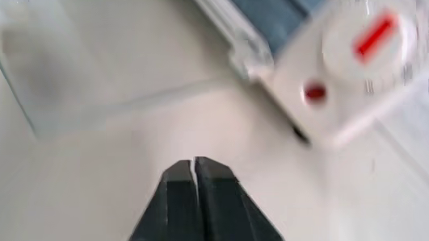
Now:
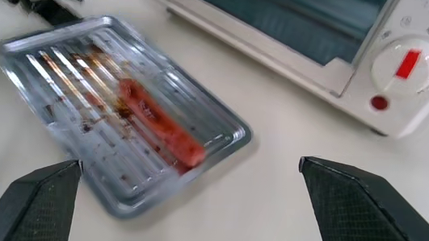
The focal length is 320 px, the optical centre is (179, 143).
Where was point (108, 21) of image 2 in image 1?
out of view
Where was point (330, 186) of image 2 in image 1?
on the gripper
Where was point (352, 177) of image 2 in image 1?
on the gripper
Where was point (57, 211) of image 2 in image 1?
on the gripper
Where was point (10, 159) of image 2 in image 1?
out of view
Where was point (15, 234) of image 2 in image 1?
on the gripper
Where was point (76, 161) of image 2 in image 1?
on the gripper
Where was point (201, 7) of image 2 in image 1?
out of view
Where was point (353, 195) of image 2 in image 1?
on the gripper
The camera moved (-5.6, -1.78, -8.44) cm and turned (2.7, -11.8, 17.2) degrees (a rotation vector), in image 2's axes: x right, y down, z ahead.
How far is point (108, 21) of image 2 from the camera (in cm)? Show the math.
In image 1: out of view, so can't triangulate
Depth ≈ 37.9 cm
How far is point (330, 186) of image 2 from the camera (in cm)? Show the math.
In image 1: it moves with the camera, so can't triangulate
Depth ≈ 8.6 cm
